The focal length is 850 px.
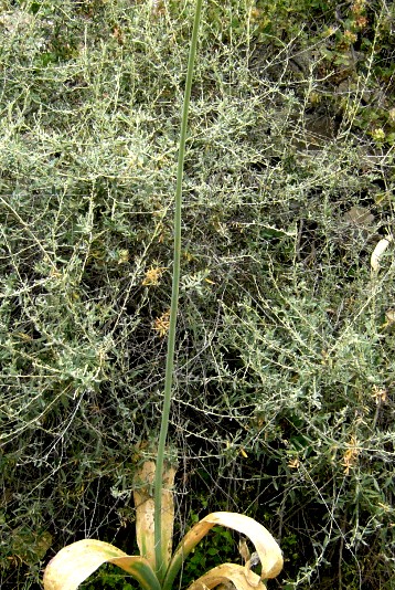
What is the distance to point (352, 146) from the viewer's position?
3197 millimetres

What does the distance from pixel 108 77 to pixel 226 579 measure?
181 cm

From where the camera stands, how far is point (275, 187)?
285cm

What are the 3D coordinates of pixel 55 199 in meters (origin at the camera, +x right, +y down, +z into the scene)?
(-0.44, -0.30, 2.63)

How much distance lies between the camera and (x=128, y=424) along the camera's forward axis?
94.0 inches

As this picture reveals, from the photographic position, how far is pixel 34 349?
2.39 meters

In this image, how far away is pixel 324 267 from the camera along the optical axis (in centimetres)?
275

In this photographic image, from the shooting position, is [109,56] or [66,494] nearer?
[66,494]

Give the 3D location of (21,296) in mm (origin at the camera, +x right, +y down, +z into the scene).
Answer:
(-515, 5, 2479)

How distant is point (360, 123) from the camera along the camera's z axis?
3135mm

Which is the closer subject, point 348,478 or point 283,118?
point 348,478

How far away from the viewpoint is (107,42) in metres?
3.19

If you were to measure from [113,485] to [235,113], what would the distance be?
122 centimetres

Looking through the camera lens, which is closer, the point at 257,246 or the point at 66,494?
the point at 66,494

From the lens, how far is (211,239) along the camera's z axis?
2.72 metres

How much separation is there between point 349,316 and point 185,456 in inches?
27.8

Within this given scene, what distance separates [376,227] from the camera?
2785 millimetres

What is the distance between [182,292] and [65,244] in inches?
15.5

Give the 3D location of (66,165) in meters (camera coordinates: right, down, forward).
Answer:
(-0.41, -0.41, 2.68)

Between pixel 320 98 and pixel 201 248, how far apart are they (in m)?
1.05

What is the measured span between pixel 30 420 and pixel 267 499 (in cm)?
77
